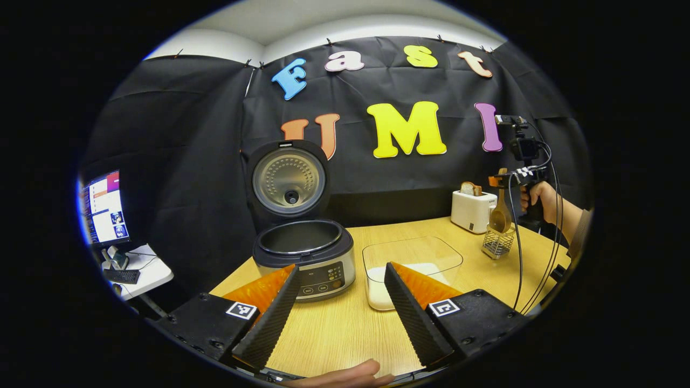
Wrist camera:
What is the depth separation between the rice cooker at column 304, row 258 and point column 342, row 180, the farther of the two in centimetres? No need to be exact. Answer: roughly 50 centimeters
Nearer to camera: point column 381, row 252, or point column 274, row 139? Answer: point column 381, row 252
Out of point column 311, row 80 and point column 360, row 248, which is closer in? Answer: point column 360, row 248
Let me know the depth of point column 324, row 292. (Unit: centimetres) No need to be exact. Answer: roughly 29 centimeters
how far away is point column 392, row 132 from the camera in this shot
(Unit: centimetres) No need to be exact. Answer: roughly 67 centimeters
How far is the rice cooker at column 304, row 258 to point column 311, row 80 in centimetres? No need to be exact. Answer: roughly 102 centimeters
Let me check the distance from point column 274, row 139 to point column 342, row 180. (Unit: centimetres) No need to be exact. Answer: roughly 47 centimeters
